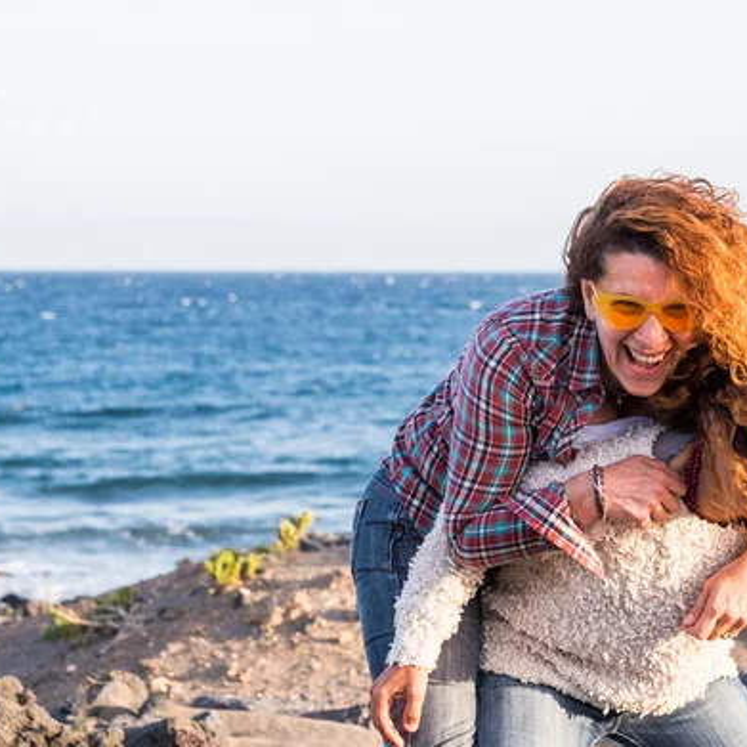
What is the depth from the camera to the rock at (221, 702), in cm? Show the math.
Edge pixels: (192, 701), (249, 704)
Actual span across the line of sight ≈ 24.5 cm
Span in the image = sqrt((249 - 192)^2 + (704 - 701)^2) = 57 px
Focal length ≈ 1380 px
Distance from the camera = focal length * actual span / span in the image = 1380 * 24.5 / 57 = 593.2 cm
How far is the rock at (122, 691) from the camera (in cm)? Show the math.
Edge pixels: (91, 694), (149, 694)
Actual span across the line of sight ≈ 25.4 cm
Span in the image = 149 - 91 = 58 px
Distance from the camera = focal length * actual span / span in the image = 1380 * 25.4 / 58 = 604.3 cm
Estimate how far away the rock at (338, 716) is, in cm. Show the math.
Edge pixels: (305, 715), (369, 725)
Actual span across the line of sight ≈ 26.1 cm
Span in the image = sqrt((369 - 305)^2 + (725 - 715)^2) = 65 px
Distance from the camera = focal length * actual span / span in the image = 1380 * 26.1 / 65 = 554.1 cm
